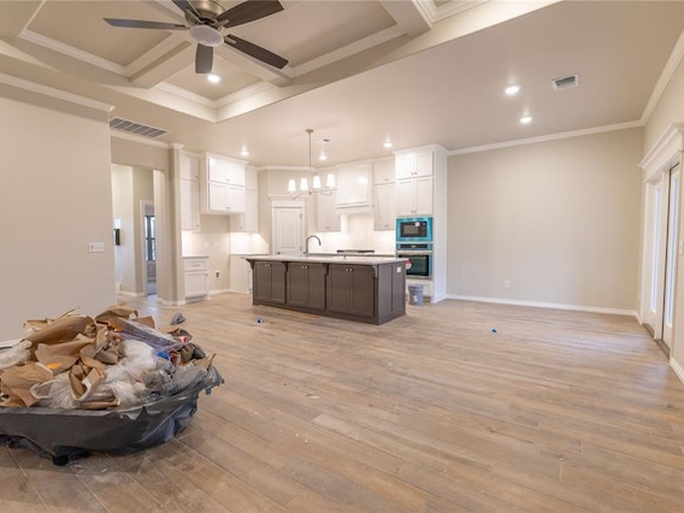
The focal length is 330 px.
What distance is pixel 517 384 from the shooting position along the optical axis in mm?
2780

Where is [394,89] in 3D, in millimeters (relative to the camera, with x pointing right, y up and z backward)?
(628, 2007, -4000)

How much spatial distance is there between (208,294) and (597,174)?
753cm

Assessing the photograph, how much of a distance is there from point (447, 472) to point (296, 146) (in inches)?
232

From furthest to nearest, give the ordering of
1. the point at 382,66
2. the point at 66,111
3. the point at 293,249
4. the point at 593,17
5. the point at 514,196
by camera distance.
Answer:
the point at 293,249
the point at 514,196
the point at 66,111
the point at 382,66
the point at 593,17

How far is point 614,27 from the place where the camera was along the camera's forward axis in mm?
2864

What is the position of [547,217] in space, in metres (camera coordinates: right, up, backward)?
(3.57, 0.68, -5.78)

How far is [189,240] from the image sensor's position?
7.19 meters

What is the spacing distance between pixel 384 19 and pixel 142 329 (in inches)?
134

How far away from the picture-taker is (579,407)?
7.90 ft

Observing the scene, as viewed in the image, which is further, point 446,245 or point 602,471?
point 446,245

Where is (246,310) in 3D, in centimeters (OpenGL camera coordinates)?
(-169, -94, -586)

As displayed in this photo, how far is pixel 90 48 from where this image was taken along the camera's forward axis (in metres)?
3.66

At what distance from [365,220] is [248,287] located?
10.4ft

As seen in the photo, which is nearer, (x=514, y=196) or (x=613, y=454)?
(x=613, y=454)

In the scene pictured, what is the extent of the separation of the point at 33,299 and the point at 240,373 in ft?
9.38

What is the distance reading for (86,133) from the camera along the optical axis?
14.0 ft

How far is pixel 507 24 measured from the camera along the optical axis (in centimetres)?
281

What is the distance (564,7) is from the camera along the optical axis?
2.60m

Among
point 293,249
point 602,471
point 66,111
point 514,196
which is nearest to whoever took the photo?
point 602,471

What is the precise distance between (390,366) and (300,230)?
5.59 meters

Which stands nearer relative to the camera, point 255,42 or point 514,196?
point 255,42

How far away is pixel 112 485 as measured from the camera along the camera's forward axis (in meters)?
1.65
